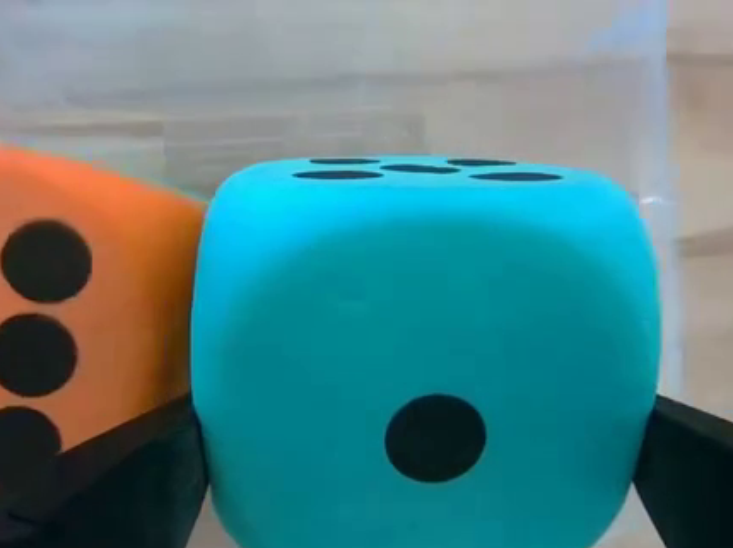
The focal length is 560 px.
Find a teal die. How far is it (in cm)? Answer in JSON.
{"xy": [424, 316], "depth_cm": 8.5}
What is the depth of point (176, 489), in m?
0.088
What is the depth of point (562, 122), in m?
0.294
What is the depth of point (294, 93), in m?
0.275
